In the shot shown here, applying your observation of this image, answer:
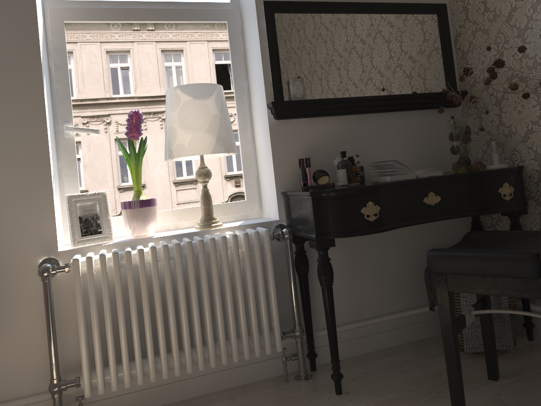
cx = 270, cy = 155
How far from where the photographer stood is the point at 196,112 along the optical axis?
6.69 ft

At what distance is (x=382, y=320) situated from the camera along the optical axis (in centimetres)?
229

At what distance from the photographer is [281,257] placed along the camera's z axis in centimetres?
217

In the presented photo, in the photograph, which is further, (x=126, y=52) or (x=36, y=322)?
(x=126, y=52)

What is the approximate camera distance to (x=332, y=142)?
2.30 m

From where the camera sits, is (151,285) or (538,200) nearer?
(151,285)

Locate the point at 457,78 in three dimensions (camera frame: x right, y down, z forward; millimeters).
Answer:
(1027, -426, 2562)

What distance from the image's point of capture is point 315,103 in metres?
2.22

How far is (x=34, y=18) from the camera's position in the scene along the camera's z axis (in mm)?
1918

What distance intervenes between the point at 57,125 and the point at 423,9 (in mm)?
1956

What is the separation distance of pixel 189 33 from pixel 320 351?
168 centimetres

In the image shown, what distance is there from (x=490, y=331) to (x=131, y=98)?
1.87 metres

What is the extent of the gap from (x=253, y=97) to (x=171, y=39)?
0.50 m

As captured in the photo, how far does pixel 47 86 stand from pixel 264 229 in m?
1.13

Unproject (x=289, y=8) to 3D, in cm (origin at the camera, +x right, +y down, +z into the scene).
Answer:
(9, -72, 227)

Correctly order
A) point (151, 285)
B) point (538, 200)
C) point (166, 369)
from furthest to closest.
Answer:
point (538, 200) → point (151, 285) → point (166, 369)

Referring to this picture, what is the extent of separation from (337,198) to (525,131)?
1028 millimetres

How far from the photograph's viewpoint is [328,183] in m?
2.27

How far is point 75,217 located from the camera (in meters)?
1.95

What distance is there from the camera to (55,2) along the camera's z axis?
220cm

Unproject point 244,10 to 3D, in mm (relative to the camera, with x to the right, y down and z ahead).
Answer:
(-132, -749, 2396)

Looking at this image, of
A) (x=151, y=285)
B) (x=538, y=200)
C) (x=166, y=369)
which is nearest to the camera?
(x=166, y=369)

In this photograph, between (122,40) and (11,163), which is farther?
(122,40)
